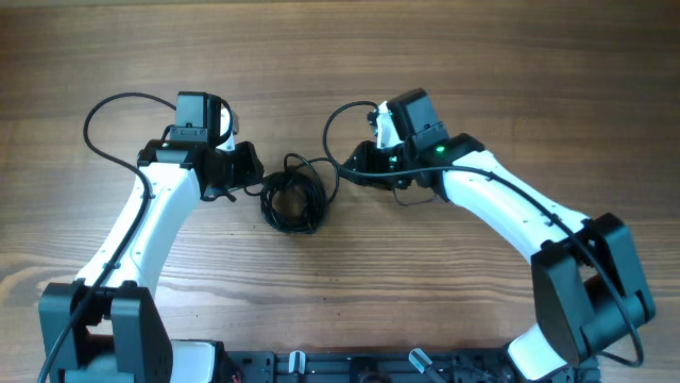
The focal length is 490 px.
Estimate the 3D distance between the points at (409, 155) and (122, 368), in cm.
45.4
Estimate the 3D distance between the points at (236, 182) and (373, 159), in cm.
21.7
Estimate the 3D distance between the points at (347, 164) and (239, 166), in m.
0.181
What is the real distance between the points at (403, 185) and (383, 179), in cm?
5.1
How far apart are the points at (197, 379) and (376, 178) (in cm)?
38.0
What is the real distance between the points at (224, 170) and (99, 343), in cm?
31.1
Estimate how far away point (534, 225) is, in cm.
47.9
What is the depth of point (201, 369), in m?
0.647
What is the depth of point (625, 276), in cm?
44.7
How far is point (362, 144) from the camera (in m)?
0.751
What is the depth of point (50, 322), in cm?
41.9
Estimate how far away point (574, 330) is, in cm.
44.1
